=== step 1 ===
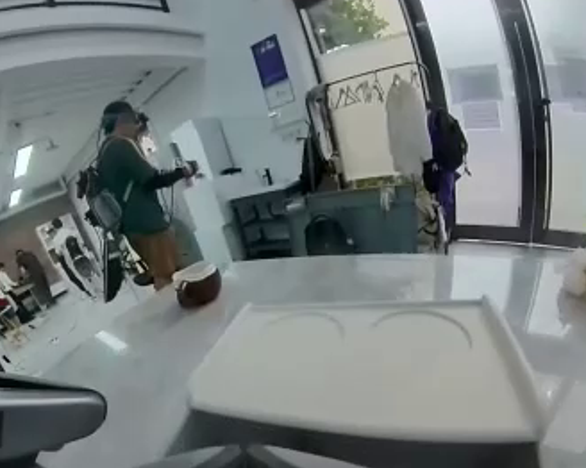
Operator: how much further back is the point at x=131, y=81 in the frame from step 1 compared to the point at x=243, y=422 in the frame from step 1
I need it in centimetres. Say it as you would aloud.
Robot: Two hundred ninety-seven centimetres.
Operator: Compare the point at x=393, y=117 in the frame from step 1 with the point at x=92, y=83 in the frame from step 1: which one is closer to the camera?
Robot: The point at x=393, y=117 in the frame from step 1.
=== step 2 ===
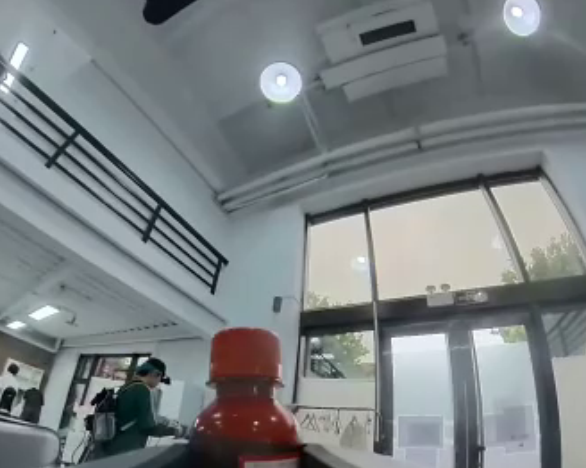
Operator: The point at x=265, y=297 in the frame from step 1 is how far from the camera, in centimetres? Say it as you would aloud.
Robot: Forty-eight centimetres.
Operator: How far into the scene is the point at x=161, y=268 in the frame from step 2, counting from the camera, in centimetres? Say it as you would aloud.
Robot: Two hundred seventy-one centimetres.
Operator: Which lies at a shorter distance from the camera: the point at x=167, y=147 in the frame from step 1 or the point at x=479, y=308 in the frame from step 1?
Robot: The point at x=479, y=308 in the frame from step 1.
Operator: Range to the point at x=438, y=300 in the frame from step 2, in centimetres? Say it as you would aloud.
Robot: Two hundred seventy-seven centimetres.
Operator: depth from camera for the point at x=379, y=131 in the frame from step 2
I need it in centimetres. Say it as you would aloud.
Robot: Four hundred thirty-nine centimetres.
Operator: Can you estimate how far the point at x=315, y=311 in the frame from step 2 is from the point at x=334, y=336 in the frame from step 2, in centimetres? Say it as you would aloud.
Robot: Forty-one centimetres.
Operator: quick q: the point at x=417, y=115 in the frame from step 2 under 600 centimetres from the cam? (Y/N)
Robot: Y.
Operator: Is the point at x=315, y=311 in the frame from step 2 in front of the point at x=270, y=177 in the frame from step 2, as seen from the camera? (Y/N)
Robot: Y.
